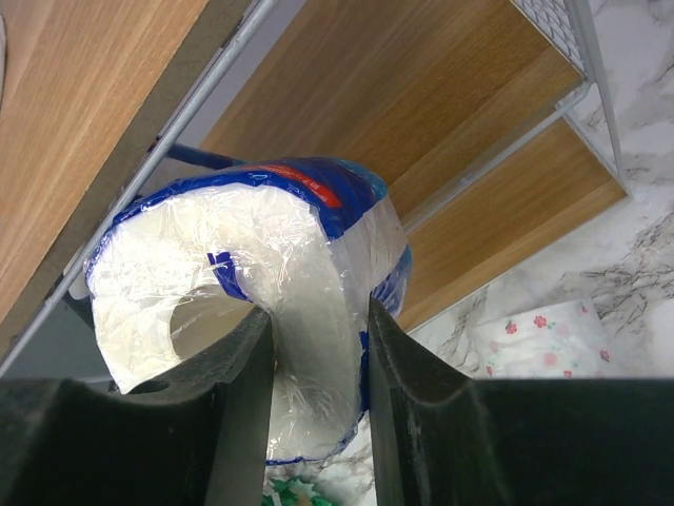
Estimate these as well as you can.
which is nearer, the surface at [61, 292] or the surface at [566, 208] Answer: surface at [61, 292]
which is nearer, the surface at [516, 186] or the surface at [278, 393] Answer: surface at [278, 393]
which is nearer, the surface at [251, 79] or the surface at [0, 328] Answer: surface at [0, 328]
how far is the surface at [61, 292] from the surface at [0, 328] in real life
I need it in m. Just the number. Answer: 0.034
